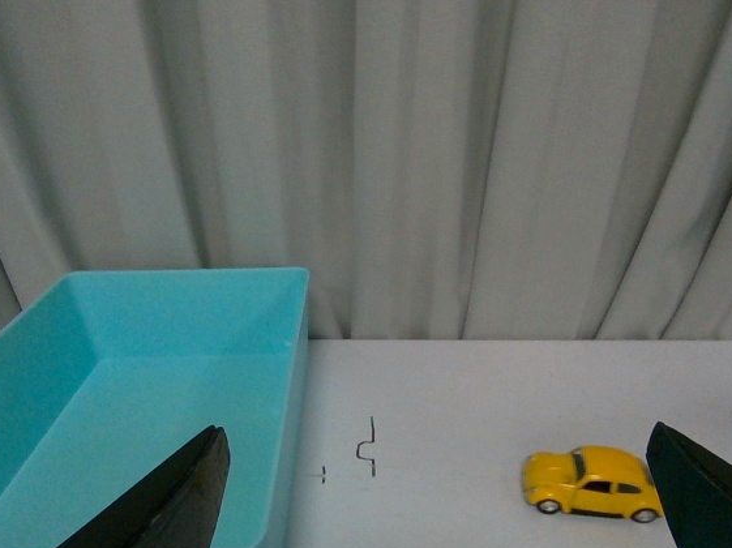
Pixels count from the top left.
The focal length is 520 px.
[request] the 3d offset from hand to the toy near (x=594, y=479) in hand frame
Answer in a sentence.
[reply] Head 146 millimeters right, 220 millimeters down and 192 millimeters forward.
